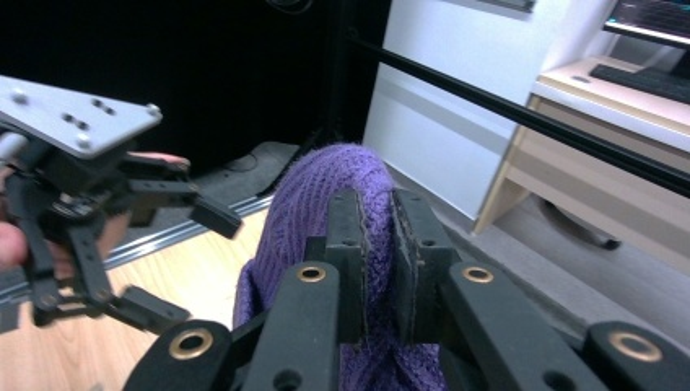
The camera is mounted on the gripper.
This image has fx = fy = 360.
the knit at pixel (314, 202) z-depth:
13.8 cm.
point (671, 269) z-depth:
154.2 cm.
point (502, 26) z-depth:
118.7 cm.
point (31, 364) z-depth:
42.4 cm.
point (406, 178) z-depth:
178.7 cm.
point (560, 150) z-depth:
123.0 cm.
